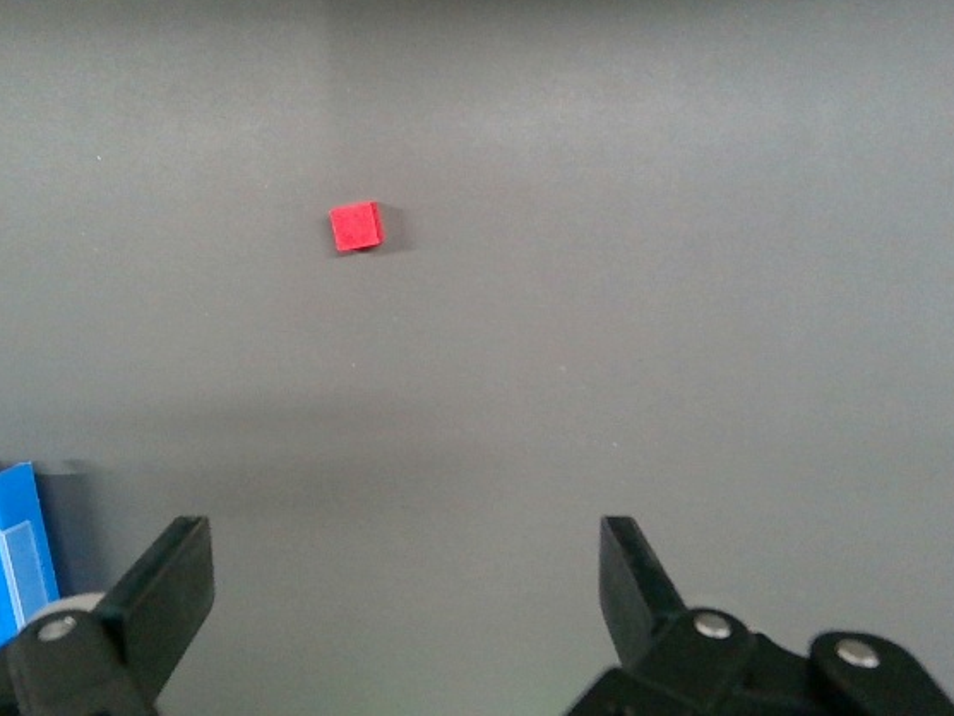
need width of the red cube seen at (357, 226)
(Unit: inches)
~1.6 inches
